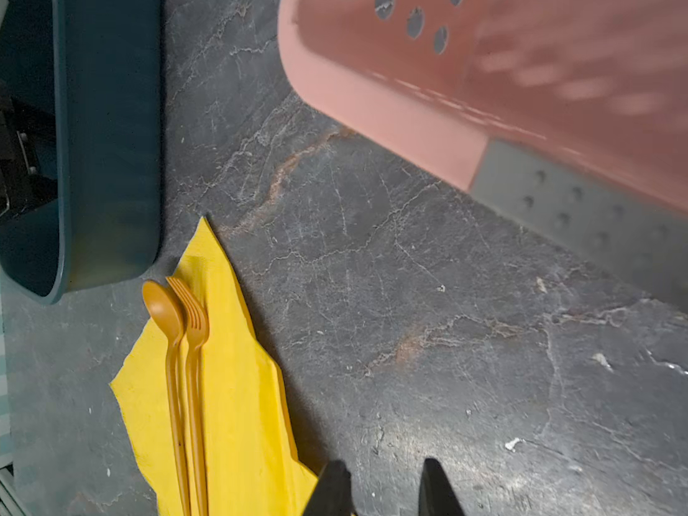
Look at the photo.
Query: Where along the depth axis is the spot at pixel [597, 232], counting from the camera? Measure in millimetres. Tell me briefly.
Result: The estimated depth of the spot at pixel [597, 232] from the camera is 62 millimetres.
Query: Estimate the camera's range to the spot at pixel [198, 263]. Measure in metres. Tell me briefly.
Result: The camera is separated from the spot at pixel [198, 263] by 0.290 metres.
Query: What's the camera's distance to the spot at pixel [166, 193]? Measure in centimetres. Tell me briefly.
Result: The z-distance from the camera to the spot at pixel [166, 193] is 31.5 centimetres.
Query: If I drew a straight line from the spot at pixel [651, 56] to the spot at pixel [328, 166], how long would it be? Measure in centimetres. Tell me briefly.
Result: From the spot at pixel [651, 56] to the spot at pixel [328, 166] it is 13.8 centimetres.
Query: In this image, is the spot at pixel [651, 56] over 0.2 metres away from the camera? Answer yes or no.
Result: No
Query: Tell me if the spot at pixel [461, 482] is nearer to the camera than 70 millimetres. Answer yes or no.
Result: No
